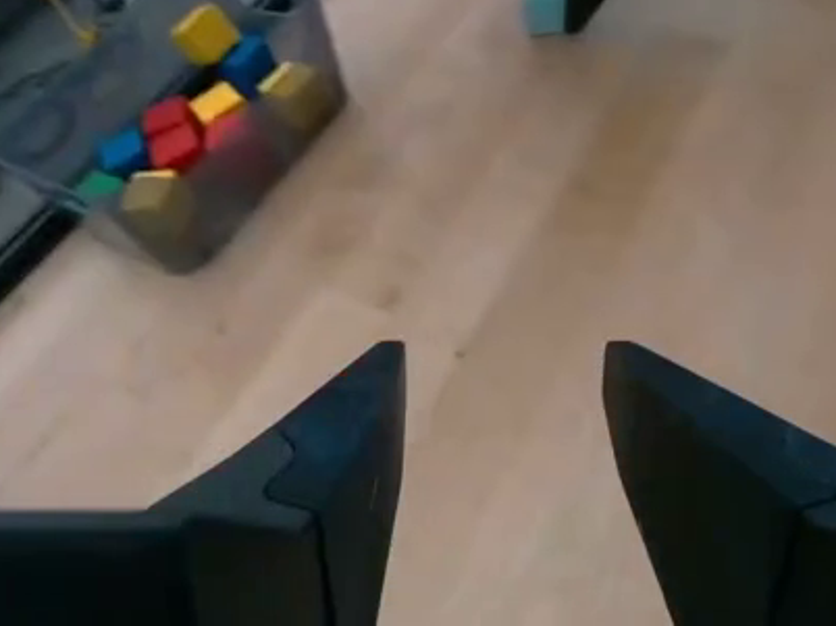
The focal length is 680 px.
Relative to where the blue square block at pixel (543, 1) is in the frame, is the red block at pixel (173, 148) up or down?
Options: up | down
down
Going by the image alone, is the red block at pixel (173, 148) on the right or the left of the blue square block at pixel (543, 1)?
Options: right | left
left
